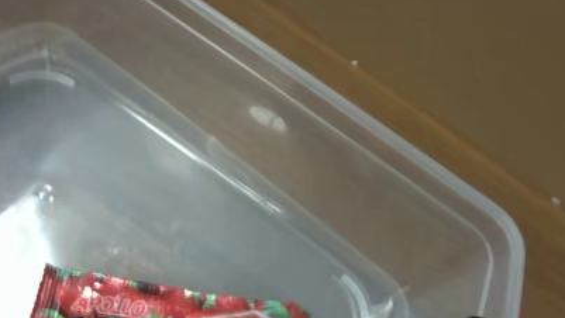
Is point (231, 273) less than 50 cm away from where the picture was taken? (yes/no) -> yes
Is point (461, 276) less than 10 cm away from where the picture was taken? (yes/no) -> no
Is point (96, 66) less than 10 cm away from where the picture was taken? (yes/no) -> no
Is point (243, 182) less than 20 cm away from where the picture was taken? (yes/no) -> no
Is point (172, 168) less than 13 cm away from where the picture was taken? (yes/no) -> no
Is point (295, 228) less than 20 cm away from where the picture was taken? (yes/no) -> no
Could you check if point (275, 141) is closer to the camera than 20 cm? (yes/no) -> no
